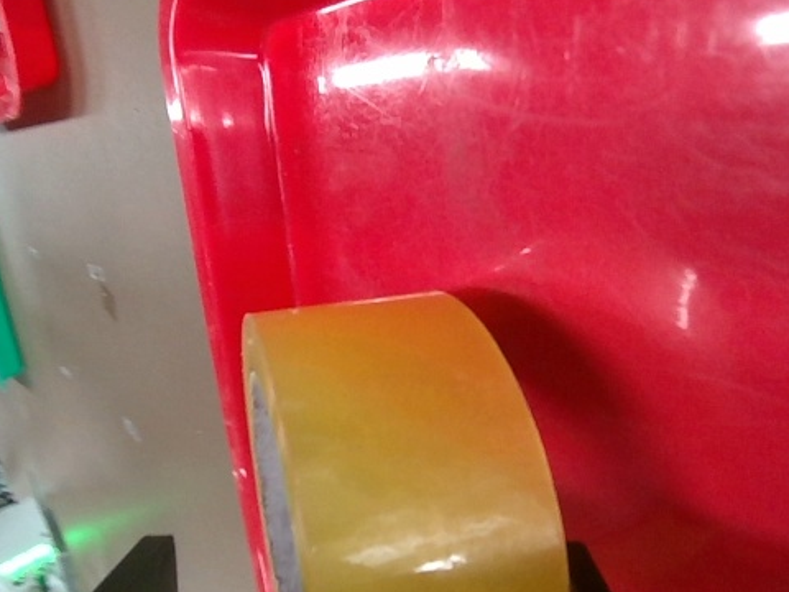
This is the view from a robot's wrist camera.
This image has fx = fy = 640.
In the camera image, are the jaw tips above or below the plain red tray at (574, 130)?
Below
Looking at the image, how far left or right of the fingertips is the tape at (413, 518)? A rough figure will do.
1 cm to the right
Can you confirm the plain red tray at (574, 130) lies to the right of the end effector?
Yes
